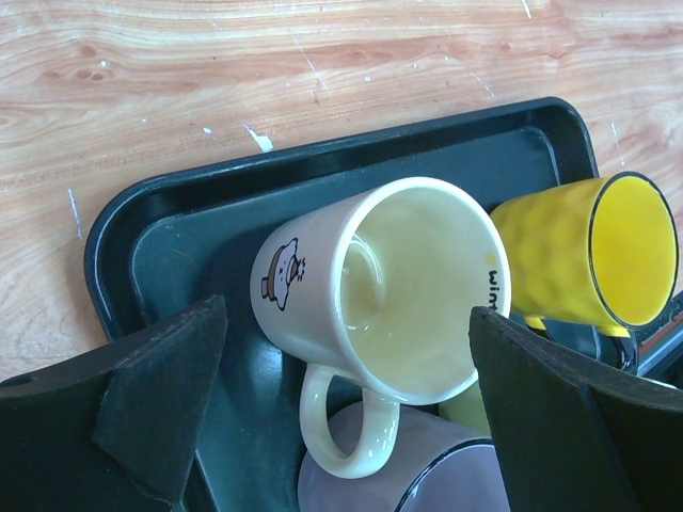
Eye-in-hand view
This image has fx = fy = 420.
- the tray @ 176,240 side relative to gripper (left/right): left
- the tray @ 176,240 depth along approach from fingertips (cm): 4.9
